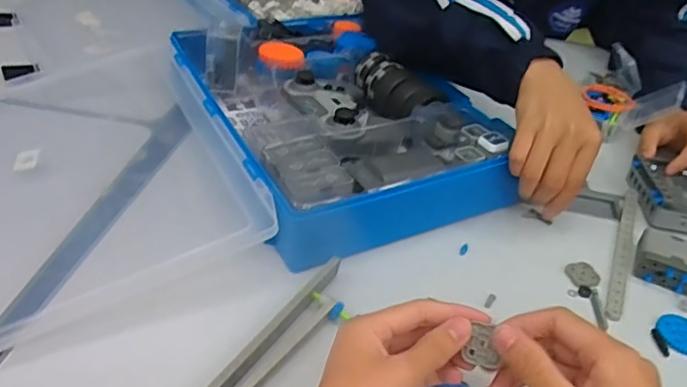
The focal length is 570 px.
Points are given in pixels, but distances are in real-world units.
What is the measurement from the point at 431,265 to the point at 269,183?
6.31 inches

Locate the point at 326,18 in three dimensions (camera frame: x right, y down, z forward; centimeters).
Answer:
(-2.3, -23.6, 76.7)

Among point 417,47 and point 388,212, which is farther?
point 417,47

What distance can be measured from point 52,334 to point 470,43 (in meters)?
0.441

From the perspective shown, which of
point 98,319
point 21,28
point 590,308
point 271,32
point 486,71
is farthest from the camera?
point 21,28

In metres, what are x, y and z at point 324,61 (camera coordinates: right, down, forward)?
(-0.023, -0.160, 0.687)

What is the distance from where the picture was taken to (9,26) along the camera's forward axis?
0.799 metres

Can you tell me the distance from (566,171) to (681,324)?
15.4 centimetres

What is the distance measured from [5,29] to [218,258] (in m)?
0.598

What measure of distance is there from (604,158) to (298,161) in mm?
436

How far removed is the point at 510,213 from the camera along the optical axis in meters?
0.571

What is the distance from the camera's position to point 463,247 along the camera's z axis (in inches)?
20.13

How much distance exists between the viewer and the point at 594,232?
0.554 m

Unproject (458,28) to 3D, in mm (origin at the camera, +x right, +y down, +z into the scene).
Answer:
(114, -165, 565)

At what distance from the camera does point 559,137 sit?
0.495m

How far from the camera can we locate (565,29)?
3.198ft

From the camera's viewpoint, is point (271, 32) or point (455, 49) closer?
point (455, 49)

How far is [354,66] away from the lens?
68.2 centimetres

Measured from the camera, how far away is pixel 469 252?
513mm

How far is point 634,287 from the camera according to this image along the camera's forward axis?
0.498 metres

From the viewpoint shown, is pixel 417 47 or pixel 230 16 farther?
pixel 230 16

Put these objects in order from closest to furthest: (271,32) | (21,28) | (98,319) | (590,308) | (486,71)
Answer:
(98,319)
(590,308)
(486,71)
(271,32)
(21,28)

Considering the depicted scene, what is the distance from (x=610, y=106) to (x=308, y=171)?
0.459m
